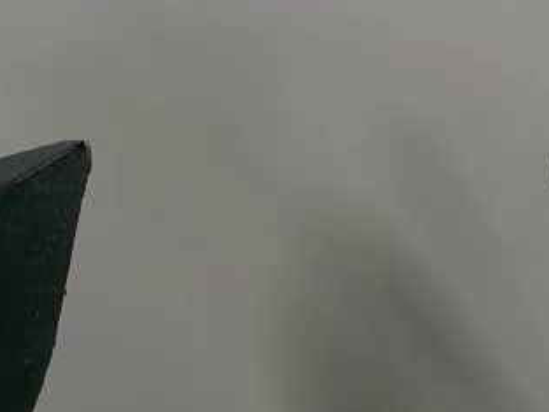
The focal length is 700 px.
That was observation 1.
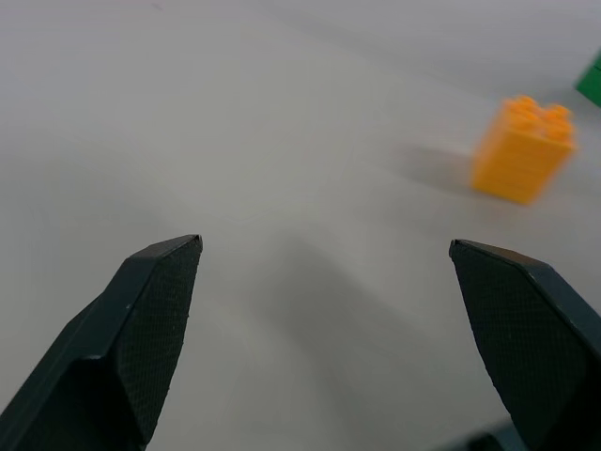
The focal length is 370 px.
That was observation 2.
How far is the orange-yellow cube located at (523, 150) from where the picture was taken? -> 17.7 centimetres
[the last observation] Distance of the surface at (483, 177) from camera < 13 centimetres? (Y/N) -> N
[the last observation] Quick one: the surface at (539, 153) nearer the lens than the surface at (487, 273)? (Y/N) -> N
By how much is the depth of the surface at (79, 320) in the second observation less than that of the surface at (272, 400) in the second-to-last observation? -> 6.7 centimetres
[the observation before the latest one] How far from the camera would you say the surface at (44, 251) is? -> 8.5 centimetres
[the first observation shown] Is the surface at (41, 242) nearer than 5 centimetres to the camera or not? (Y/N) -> N
